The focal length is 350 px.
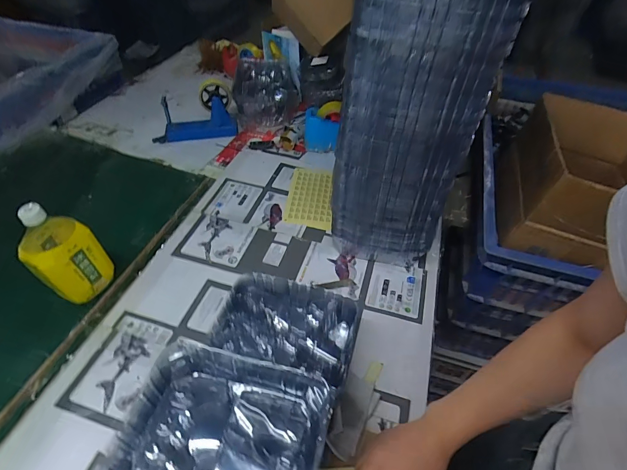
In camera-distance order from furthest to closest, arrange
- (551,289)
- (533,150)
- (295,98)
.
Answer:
(295,98)
(533,150)
(551,289)

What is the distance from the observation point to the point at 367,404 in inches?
21.48

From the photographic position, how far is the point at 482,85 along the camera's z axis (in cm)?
45.2

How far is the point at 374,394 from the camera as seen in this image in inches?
21.89

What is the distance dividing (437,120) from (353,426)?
462 mm

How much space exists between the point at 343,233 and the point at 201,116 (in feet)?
2.149

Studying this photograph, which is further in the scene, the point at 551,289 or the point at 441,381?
the point at 441,381

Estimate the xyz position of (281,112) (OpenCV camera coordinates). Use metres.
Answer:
(-0.095, -0.360, 1.029)

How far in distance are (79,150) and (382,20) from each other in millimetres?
870

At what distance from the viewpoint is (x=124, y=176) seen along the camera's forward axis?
2.846 ft

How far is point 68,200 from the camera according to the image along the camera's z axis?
0.825 m

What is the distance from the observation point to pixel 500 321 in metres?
0.800

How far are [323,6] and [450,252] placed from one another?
0.675 m

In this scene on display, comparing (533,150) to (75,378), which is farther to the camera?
(533,150)

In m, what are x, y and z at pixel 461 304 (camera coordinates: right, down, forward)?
(0.336, 0.157, 0.794)

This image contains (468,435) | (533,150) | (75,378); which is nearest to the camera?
(468,435)

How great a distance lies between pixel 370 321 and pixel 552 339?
0.319 m

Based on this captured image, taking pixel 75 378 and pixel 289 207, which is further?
pixel 289 207

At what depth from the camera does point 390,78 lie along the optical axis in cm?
46.3

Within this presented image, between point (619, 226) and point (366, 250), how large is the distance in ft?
1.535

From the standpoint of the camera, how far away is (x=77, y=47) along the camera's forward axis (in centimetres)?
111.8

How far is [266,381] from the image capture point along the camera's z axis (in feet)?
1.461

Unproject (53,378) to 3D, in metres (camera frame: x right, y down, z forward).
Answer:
(-0.413, 0.227, 0.566)
